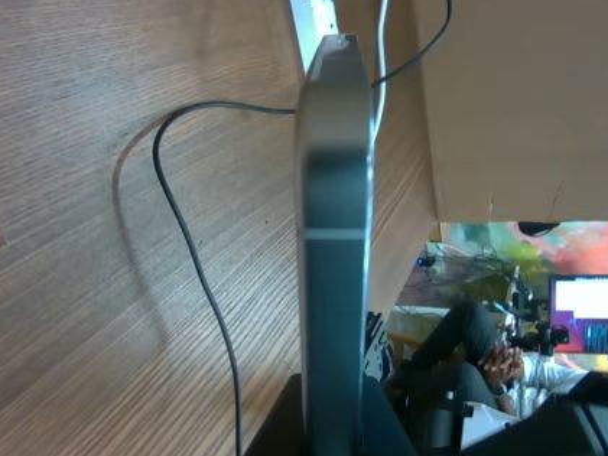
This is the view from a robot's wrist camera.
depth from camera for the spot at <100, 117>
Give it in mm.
293 mm
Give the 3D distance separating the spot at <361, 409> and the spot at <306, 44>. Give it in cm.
46.3 cm
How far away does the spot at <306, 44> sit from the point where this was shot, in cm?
47.8 cm
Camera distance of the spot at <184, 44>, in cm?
34.9 cm
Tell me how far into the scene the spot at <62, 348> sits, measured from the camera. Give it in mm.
276 mm
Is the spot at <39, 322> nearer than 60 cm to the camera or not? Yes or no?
Yes
